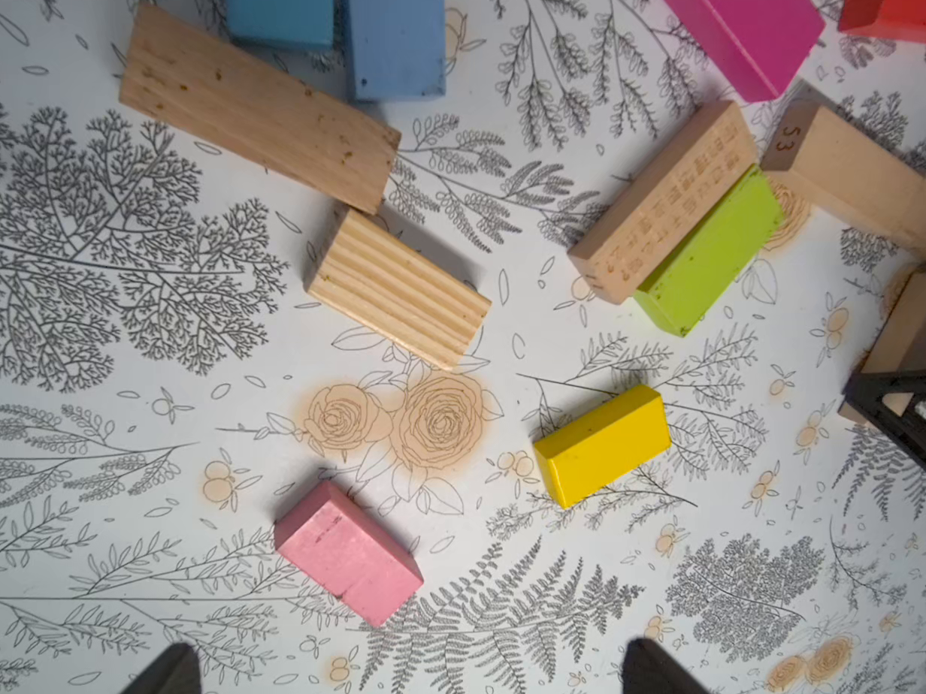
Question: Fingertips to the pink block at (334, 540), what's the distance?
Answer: 104 mm

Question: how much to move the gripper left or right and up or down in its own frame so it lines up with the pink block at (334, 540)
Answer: left 27 mm, down 53 mm

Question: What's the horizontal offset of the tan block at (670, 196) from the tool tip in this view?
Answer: right 99 mm

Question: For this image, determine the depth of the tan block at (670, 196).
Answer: 188 mm

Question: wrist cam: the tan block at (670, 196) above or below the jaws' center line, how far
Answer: up 59 mm

